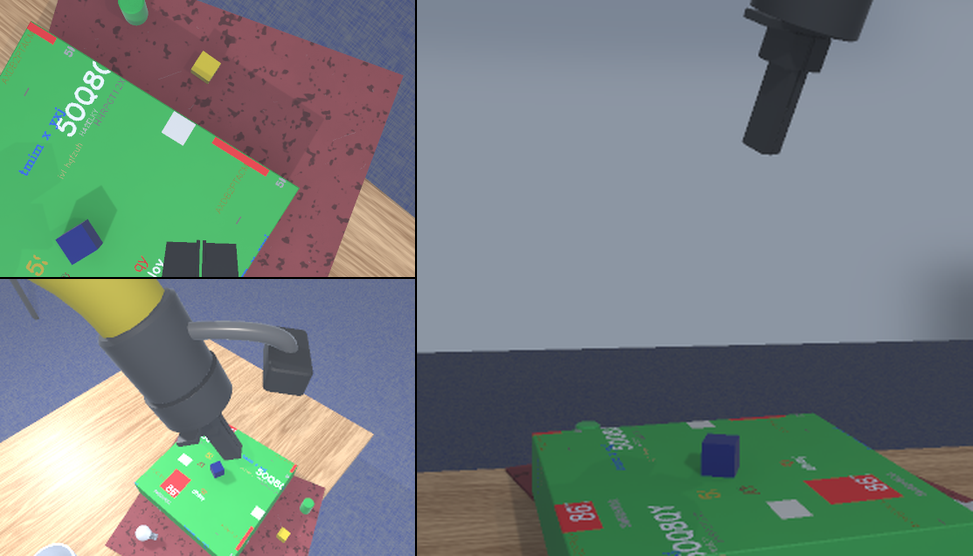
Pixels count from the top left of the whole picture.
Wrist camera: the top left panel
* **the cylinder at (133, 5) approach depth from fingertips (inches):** 10
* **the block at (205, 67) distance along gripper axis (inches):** 10
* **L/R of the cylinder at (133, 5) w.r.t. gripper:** left
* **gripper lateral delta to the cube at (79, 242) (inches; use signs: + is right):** -3
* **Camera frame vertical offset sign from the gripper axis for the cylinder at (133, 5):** up
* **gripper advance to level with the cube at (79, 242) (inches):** 6
